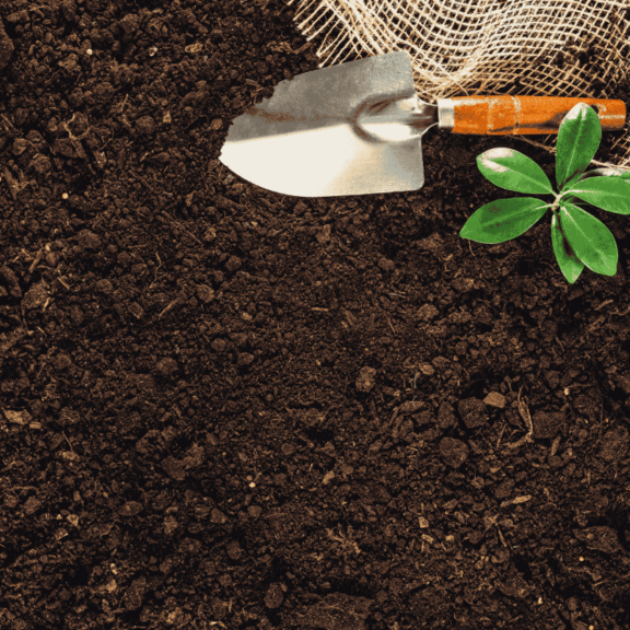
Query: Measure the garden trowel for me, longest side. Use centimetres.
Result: approx. 27.1 centimeters
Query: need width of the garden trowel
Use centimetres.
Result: approx. 8.9 centimeters
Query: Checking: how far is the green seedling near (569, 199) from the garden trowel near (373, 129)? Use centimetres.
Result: approx. 14.0 centimeters
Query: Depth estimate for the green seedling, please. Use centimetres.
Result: approx. 54.7 centimeters
